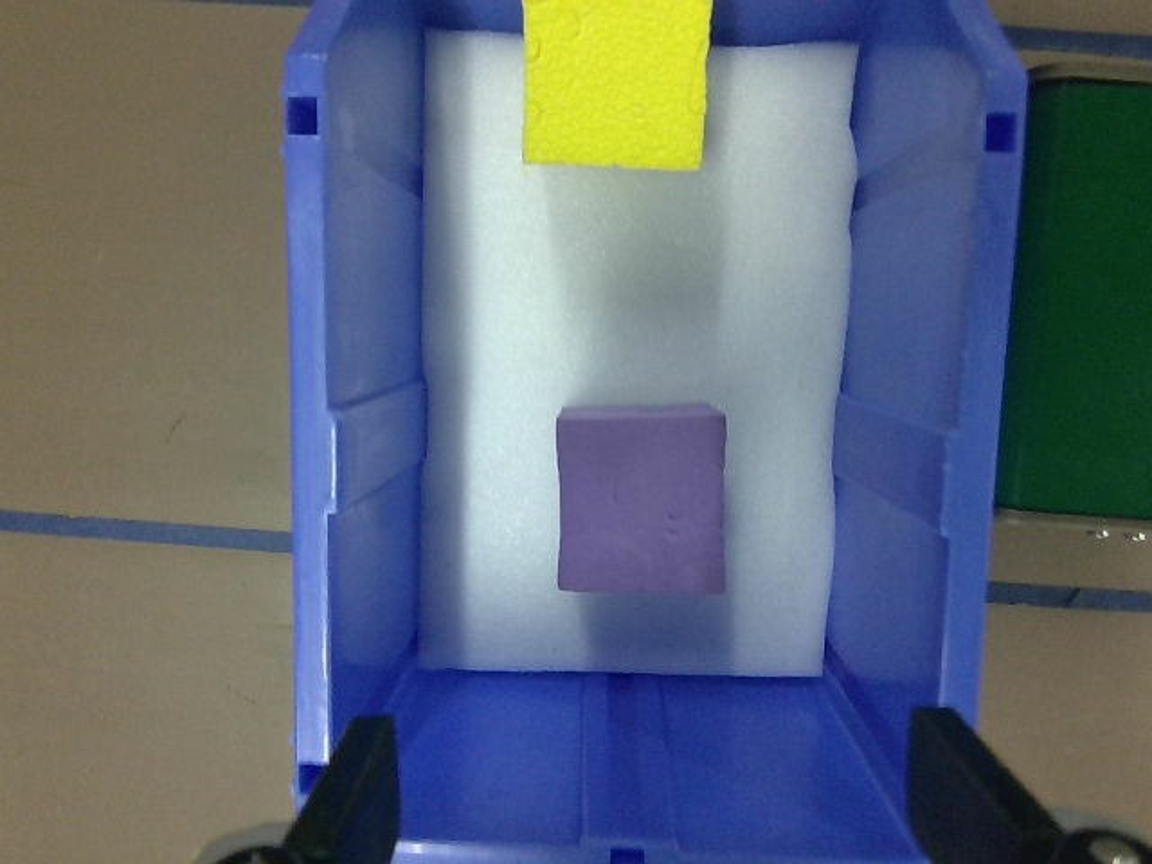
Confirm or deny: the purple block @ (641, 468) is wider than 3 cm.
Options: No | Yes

Yes

